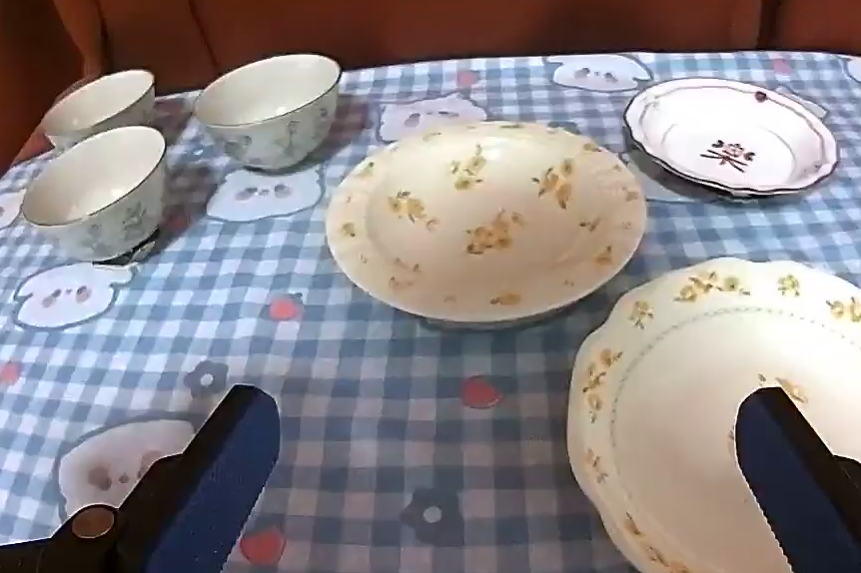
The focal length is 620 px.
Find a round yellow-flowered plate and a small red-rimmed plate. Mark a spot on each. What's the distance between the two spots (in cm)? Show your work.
Round yellow-flowered plate: pixel (473, 223), depth ~ 42.5 cm
Small red-rimmed plate: pixel (723, 133), depth ~ 50.7 cm
Offset in the image plane ~ 22.5 cm
Depth offset = 50.7 - 42.5 = 8.2 cm
Straight-line distance = sqrt(offset in the image plane**2 + depth offset**2) = sqrt(22.5**2 + 8.2**2) = 23.9 cm
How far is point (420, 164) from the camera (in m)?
0.450
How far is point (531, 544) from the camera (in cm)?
25.5
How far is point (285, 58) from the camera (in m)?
0.511
